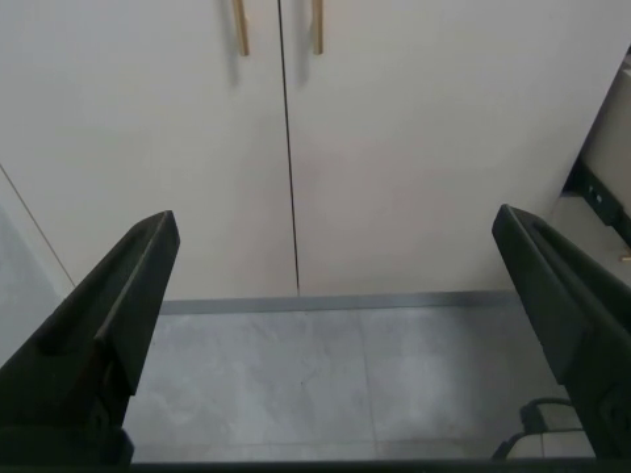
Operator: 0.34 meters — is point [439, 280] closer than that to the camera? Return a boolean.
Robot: false
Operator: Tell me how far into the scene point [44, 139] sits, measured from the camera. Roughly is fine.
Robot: The depth is 57 centimeters.
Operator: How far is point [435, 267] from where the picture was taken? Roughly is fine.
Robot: Its depth is about 80 centimeters.
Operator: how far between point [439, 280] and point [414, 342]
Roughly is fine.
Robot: It's about 16 centimeters.
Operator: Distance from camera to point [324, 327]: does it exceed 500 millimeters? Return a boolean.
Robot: true
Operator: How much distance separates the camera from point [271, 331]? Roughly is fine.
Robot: It's about 93 centimeters away.
